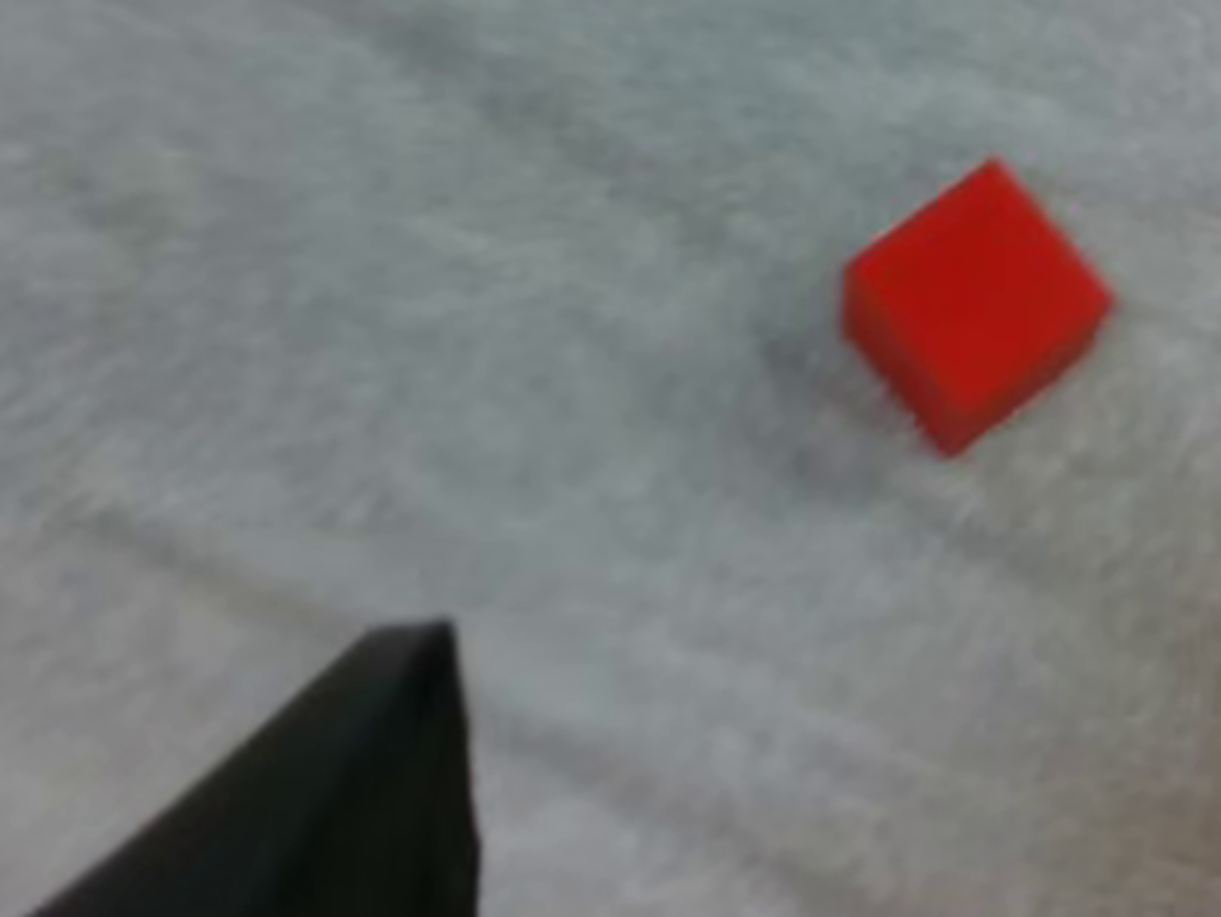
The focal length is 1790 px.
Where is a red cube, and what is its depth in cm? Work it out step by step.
Location: (974, 305)
Edge pixels: (880, 377), (1060, 234)
Size in the image = √((1060 - 880)² + (377 - 234)²) = 230 px
Real size ≈ 4.8 cm
Depth = focal length · real size / size in the image = 1790 · 4.8 / 230 = 37.4 cm
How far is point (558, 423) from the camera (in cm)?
38.4
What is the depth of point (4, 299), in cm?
39.5
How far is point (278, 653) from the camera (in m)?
0.37
